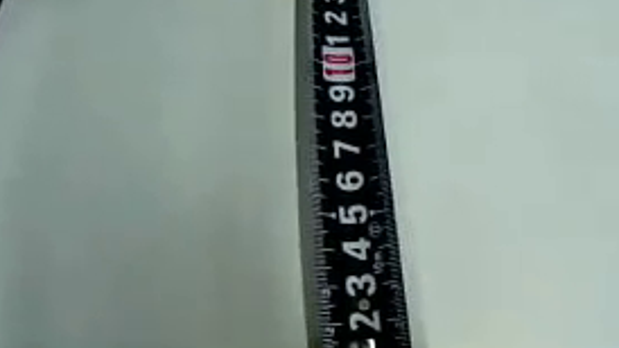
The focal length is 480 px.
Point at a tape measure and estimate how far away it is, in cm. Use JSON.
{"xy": [358, 292], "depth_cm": 12.2}
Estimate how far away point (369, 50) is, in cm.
15.5
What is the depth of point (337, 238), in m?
0.128
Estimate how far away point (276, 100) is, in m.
0.161
